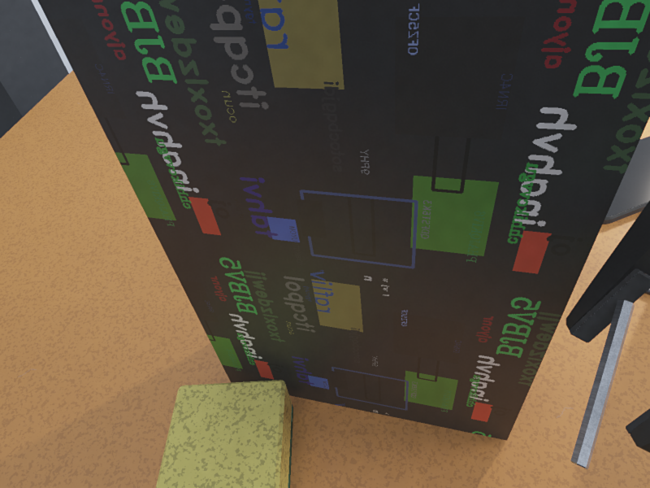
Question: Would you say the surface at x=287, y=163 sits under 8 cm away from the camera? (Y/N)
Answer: N

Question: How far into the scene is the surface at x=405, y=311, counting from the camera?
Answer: Around 21.1 cm.

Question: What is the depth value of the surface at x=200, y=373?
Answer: About 32.9 cm from the camera.

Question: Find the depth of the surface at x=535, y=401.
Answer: I'd say 29.1 cm.

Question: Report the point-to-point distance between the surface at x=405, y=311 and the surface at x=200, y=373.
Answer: Roughly 18.1 cm in a straight line.

